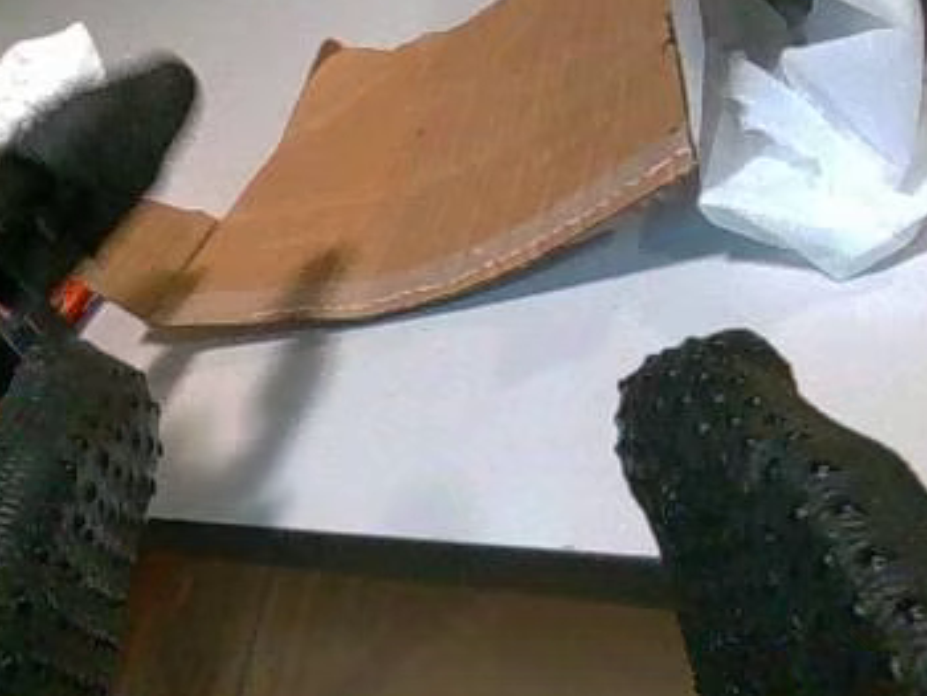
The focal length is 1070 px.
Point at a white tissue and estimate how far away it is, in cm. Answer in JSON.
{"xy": [825, 152], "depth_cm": 19.9}
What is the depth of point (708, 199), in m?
0.206
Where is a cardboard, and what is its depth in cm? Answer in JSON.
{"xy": [440, 160], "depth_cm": 28.7}
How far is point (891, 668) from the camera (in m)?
0.061
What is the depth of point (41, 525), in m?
0.071
